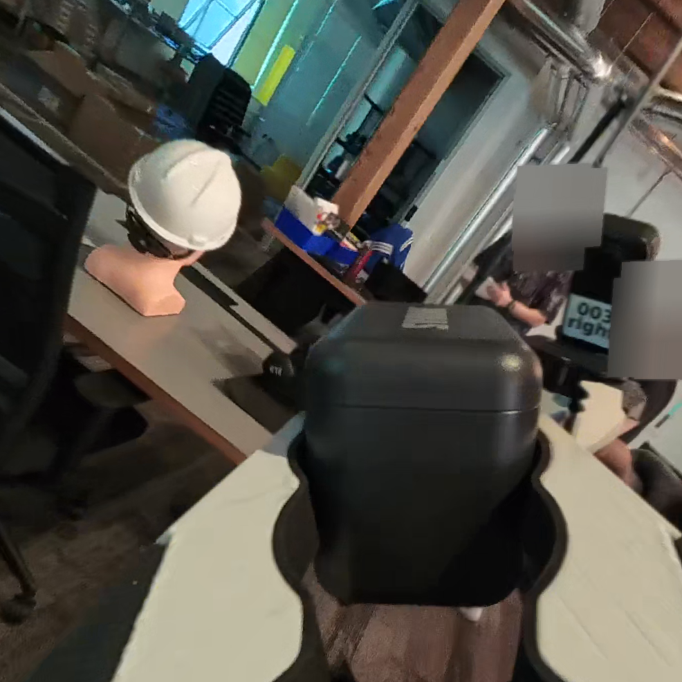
closest to lens, the long desk located at (166,334) or the dark rounded case located at (422,450) = dark rounded case
the white hard hat located at (187,194) depth from viewpoint (feet) = 4
point (631,652) vs point (356,77) closest = point (631,652)
lens-to-point (52,19) distance (feet) = 20
